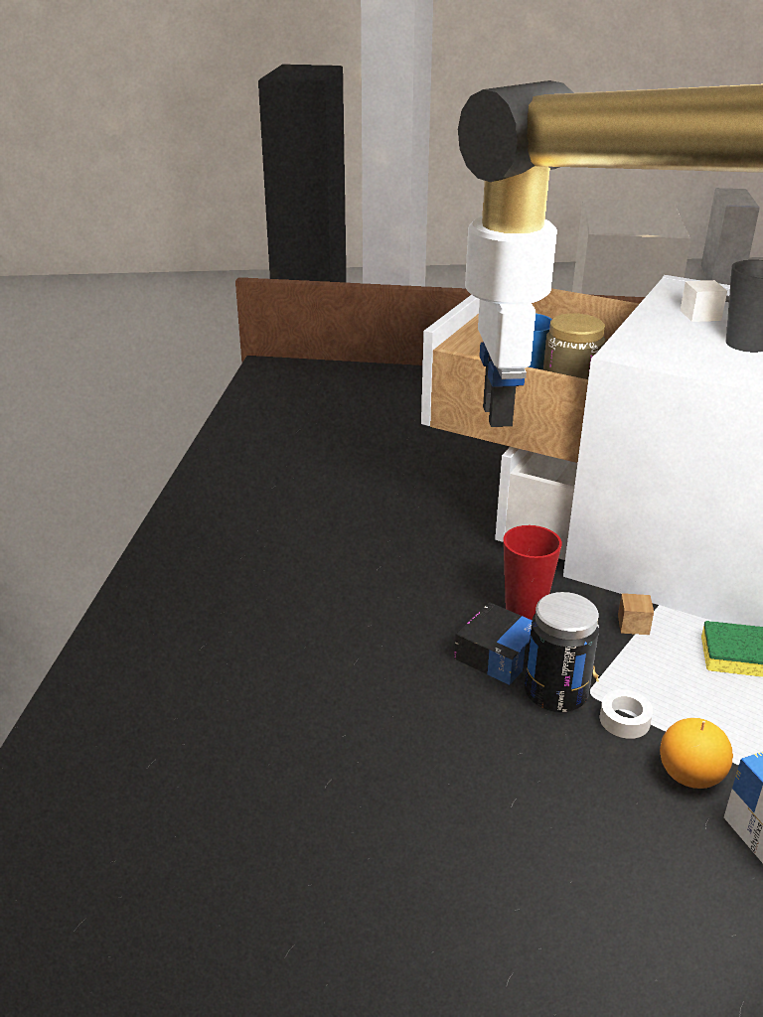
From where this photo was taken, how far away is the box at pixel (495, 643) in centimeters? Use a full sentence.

From the lens, the box at pixel (495, 643) is about 106 cm away.

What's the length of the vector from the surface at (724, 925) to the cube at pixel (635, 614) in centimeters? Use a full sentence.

A string stretched from the surface at (724, 925) to the cube at pixel (635, 614) would measure 38 cm.

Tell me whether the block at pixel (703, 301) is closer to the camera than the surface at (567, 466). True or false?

true

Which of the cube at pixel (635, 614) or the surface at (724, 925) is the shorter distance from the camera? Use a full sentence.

Of the cube at pixel (635, 614) and the surface at (724, 925), nearest the camera position is the surface at (724, 925).

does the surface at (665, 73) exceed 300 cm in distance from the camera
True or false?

true

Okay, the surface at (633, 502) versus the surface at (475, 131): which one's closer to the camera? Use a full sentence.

Comparing the surface at (633, 502) and the surface at (475, 131), the smaller distance from the camera belongs to the surface at (475, 131).

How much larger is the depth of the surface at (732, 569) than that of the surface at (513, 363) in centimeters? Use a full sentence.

Along the optical axis, the surface at (732, 569) lies beyond the surface at (513, 363) by 33 cm.

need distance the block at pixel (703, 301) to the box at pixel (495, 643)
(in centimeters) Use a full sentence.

A string stretched from the block at pixel (703, 301) to the box at pixel (495, 643) would measure 48 cm.

